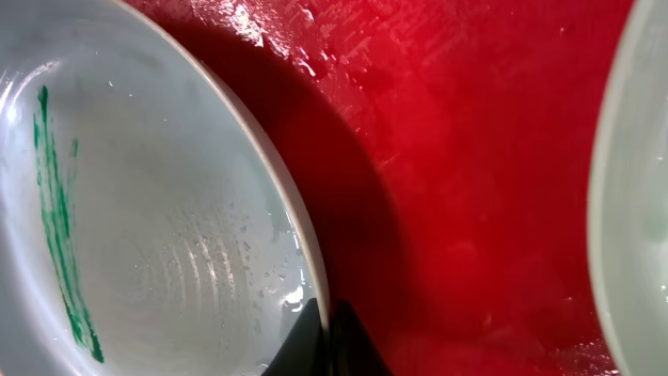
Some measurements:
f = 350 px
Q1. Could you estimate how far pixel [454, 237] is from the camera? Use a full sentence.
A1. The camera is separated from pixel [454, 237] by 9 centimeters.

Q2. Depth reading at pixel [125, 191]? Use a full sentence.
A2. Seen from the camera, pixel [125, 191] lies at a depth of 12 centimeters.

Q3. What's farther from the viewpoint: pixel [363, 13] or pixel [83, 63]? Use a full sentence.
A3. Comparing pixel [83, 63] and pixel [363, 13], the more distant object is pixel [83, 63].

